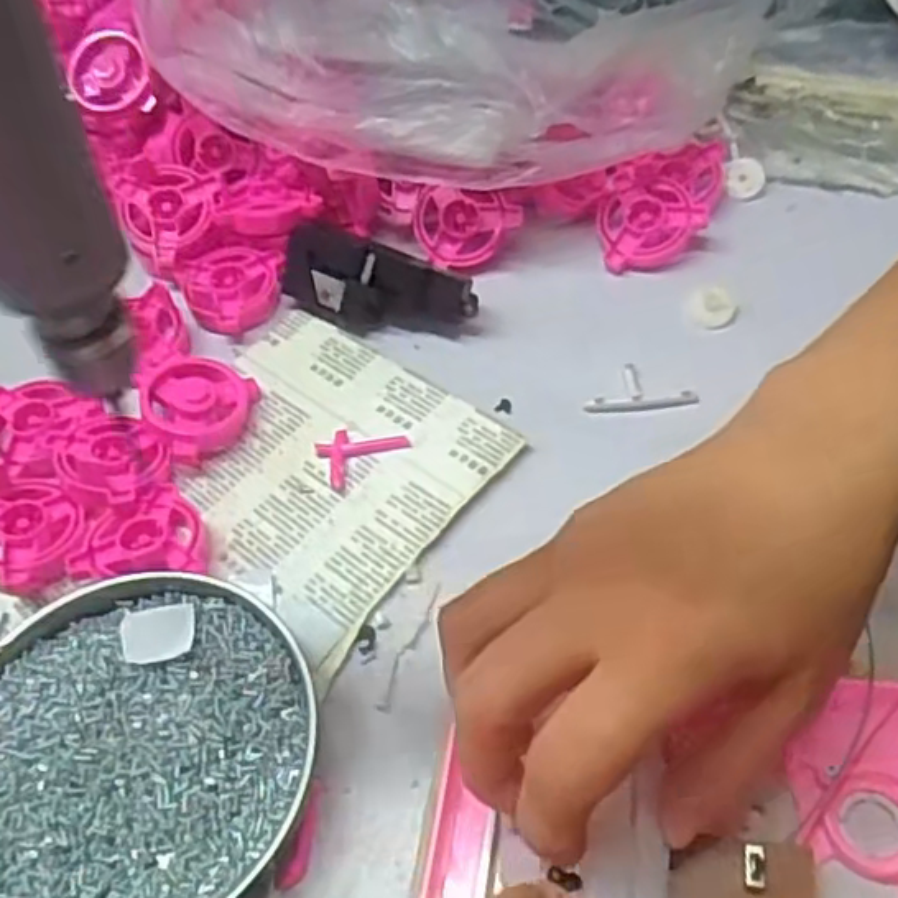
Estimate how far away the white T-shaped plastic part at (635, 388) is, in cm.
43.9
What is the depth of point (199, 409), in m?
0.435
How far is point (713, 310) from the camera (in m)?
0.466
